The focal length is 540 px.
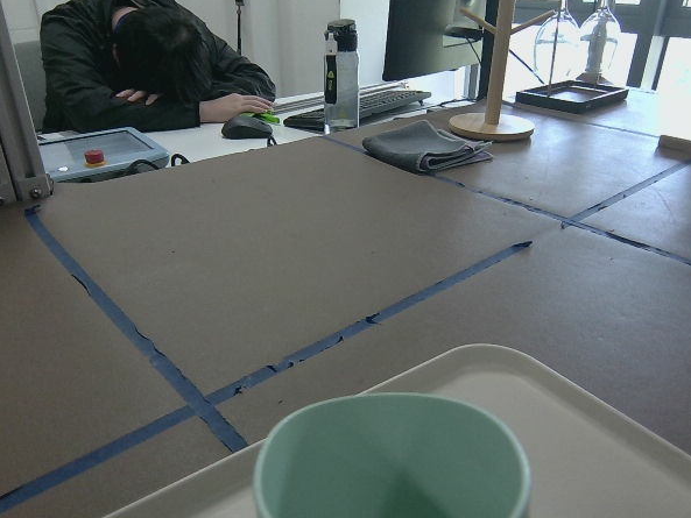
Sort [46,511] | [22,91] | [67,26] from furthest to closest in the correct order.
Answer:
[67,26] > [22,91] > [46,511]

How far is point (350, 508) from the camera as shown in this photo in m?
0.154

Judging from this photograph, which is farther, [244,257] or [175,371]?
[244,257]

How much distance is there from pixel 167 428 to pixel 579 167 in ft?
1.925

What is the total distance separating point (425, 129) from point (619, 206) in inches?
11.20

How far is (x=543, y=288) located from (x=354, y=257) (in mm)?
152

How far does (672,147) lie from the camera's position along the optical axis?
75.4cm

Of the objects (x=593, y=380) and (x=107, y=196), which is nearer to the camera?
(x=593, y=380)

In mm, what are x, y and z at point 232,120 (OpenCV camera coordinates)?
(-237, -291, 1147)

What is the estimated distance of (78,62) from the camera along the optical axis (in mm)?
1192

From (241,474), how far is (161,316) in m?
0.163

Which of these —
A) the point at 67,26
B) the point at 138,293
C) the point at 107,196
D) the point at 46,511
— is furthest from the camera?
the point at 67,26

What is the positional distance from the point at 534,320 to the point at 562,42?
86.3 cm

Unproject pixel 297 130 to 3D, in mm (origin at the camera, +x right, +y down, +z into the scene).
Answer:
(-103, -277, 1181)

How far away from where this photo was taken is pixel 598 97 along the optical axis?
3.198ft

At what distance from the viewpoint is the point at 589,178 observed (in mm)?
638

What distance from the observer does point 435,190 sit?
0.602 metres

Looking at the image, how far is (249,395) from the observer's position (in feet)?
1.003

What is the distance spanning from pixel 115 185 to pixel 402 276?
1.197 feet

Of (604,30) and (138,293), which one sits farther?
(604,30)

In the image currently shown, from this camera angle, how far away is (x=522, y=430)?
27.8 cm

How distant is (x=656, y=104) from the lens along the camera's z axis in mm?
1029

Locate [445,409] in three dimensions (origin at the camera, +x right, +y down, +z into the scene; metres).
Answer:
(0.028, 0.043, 0.152)
